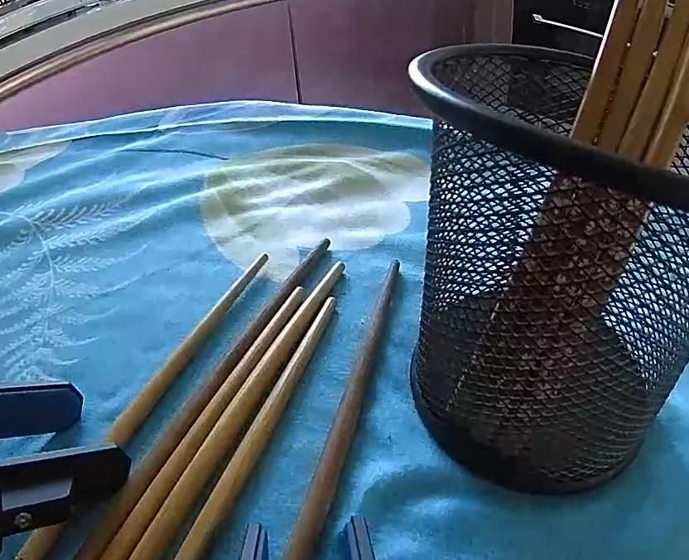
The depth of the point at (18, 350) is 0.18 m.
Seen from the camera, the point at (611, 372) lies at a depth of 0.10 m.
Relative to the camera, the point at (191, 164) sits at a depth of 0.29 m.
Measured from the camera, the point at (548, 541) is 0.11 m away.
